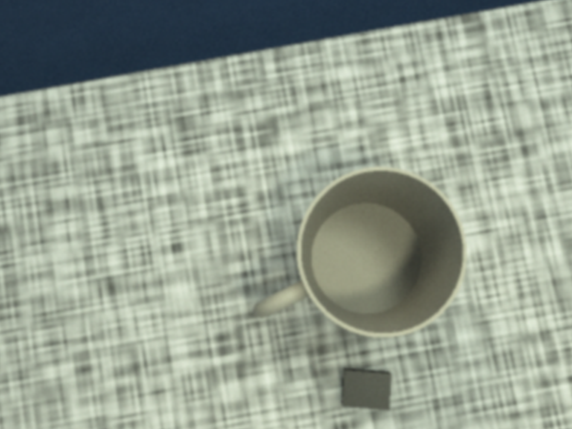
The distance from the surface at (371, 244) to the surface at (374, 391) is 95mm.
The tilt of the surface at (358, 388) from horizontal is 0°.
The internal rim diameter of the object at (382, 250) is 86mm.
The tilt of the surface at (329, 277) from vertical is 90°.
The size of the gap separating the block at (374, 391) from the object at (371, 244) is 33mm.
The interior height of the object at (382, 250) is 96mm.
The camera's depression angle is 84°.
